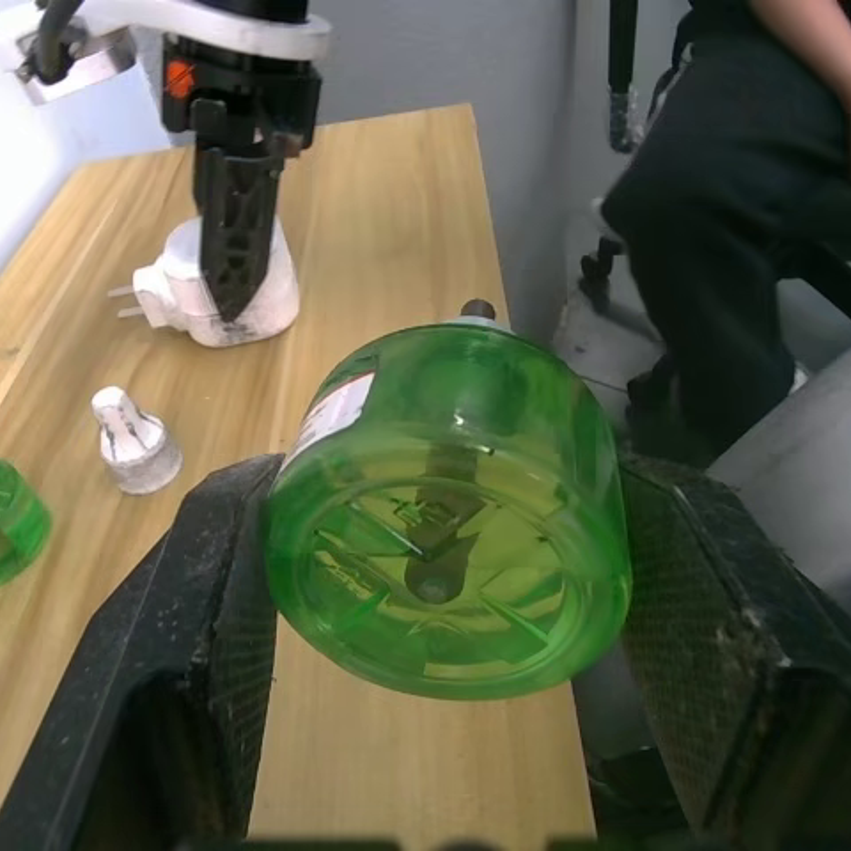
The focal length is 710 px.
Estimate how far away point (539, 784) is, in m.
0.170
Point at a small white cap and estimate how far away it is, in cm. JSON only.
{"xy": [140, 452], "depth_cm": 26.5}
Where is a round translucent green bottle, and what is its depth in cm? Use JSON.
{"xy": [447, 532], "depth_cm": 7.9}
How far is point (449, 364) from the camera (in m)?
0.086
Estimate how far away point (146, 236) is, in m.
0.423
